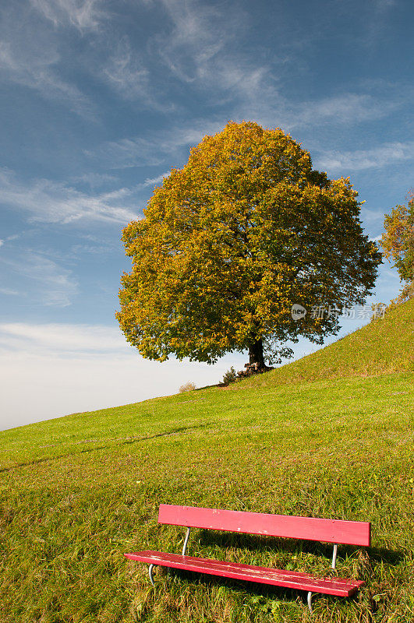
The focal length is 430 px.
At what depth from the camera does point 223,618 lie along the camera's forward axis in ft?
16.4

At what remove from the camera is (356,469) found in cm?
702

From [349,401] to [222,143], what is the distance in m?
19.4

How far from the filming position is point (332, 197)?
85.0 feet

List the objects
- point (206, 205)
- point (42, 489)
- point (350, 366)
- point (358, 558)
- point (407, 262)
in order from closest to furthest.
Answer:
point (358, 558) < point (42, 489) < point (350, 366) < point (206, 205) < point (407, 262)

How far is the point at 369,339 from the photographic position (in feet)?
75.3

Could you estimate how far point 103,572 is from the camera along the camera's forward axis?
5.99 metres

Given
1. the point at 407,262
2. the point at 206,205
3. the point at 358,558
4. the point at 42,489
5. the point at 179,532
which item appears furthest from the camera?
the point at 407,262

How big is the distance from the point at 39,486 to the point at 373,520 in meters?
6.41

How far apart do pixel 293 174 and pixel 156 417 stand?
16585mm

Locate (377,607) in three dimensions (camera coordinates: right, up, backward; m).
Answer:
(1.86, -3.23, -4.71)

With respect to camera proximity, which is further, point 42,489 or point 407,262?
point 407,262

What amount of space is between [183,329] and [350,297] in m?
11.1

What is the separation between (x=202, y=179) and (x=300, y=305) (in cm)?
989

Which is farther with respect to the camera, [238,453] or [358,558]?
[238,453]

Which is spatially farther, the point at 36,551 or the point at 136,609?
the point at 36,551

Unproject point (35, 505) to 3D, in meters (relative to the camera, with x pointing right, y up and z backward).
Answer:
(-3.11, -3.51, -7.83)

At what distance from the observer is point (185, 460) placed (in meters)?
9.16

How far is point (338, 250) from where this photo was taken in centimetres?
2675

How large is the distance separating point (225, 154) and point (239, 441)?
19.8m

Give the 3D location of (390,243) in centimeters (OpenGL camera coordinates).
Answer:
(1750, 652, -4128)

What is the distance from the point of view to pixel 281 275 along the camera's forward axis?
907 inches

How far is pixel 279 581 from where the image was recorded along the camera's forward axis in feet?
14.4
